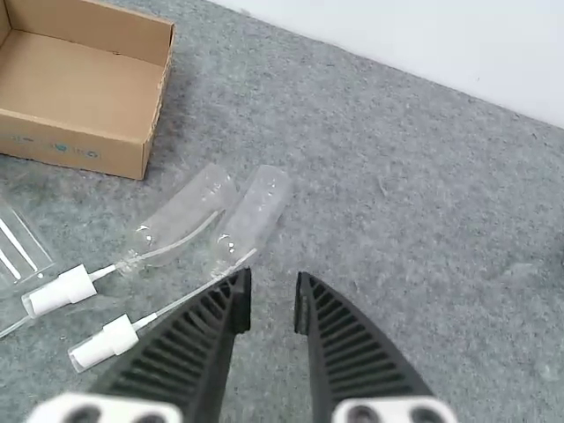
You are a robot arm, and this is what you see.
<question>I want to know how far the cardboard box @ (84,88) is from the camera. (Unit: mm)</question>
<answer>379 millimetres</answer>
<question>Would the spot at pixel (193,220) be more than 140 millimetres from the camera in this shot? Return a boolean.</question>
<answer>True</answer>
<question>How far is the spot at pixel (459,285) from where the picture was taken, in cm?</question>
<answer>37.9 centimetres</answer>
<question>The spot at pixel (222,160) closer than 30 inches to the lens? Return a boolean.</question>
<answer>True</answer>
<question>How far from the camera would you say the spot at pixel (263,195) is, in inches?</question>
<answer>14.6 inches</answer>
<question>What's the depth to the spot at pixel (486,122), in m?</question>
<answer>0.529 metres</answer>
